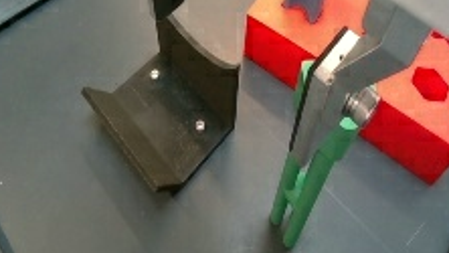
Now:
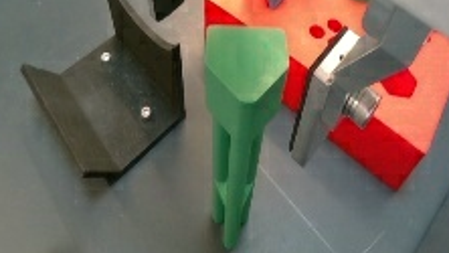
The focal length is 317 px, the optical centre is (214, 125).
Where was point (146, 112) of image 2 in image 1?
[200, 126]
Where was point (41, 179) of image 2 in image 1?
[107, 194]
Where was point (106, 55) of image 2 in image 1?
[154, 73]
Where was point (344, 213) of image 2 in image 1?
[387, 208]
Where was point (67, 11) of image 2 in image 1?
[108, 30]
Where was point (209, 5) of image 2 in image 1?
[251, 21]
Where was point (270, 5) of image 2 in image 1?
[308, 19]
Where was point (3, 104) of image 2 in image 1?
[60, 124]
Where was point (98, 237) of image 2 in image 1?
[168, 245]
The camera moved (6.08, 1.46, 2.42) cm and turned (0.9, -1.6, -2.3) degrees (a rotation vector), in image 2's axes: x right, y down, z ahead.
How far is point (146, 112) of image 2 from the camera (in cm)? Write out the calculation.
Same point in image 1: (200, 126)
Lens distortion: small
Without the rotation = (200, 126) rotated by (-0.9, 1.6, 2.3) degrees = (209, 131)
Parallax in x = 209 - 146 = 63 px
Pixels from centre = 209 - 214 = -5 px
Depth = (focal length * move right - pixels from centre * move ahead) / parallax = (317 * 6.08 - (-5) * 2.42) / 63 = (1927.36 - (-12.1)) / 63 = 1939.46 / 63 = 30.8 cm
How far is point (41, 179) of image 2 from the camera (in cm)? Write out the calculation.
Same point in image 1: (107, 194)
Lens distortion: small, but non-square pixels can throw off triangulation
Depth ~ 28.8 cm
